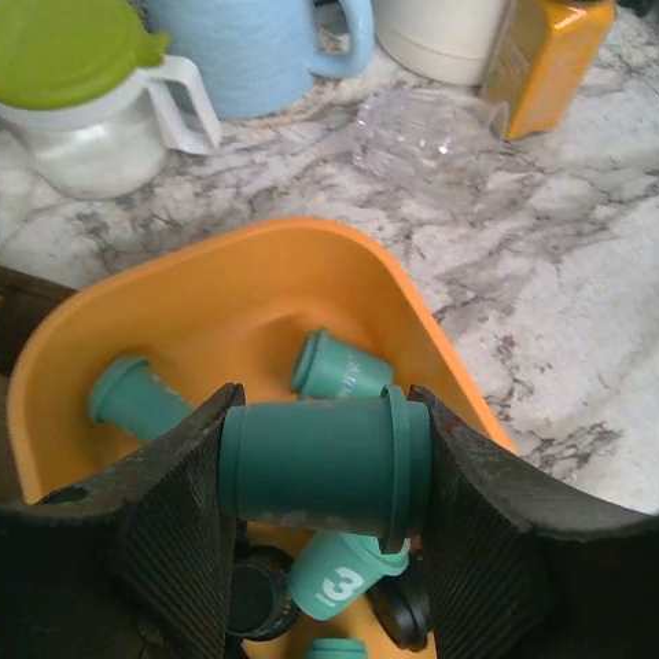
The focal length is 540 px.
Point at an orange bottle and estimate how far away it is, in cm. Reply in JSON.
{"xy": [552, 37], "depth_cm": 27.7}
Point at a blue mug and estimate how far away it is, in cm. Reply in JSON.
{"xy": [254, 48], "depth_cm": 29.7}
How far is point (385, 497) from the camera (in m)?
0.110
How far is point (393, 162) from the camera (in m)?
0.324
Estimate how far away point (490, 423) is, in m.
0.198
